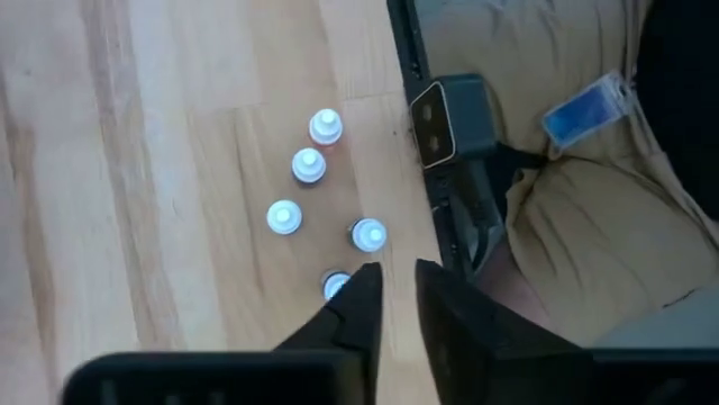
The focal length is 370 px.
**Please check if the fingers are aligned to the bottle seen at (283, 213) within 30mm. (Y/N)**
N

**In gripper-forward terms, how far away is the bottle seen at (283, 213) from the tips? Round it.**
around 7cm

